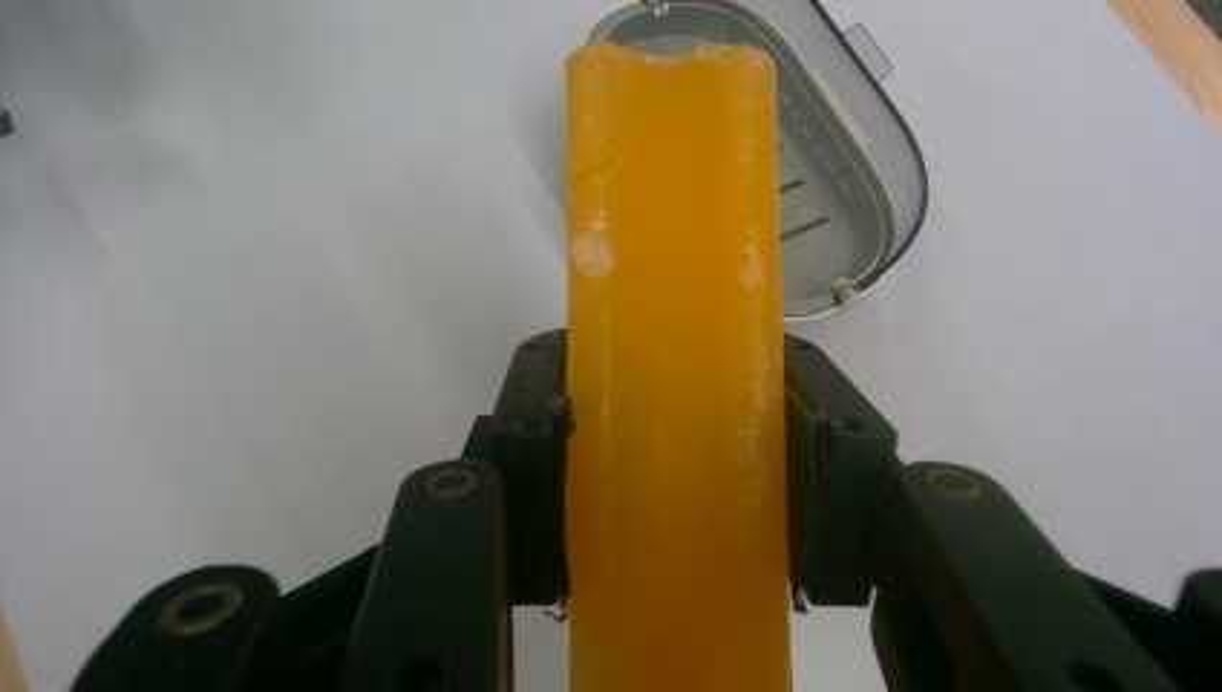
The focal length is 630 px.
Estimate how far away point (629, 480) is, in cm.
8.3
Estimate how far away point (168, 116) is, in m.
0.250
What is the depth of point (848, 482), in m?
0.075
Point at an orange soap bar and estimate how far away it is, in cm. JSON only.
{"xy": [675, 543], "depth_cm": 8.2}
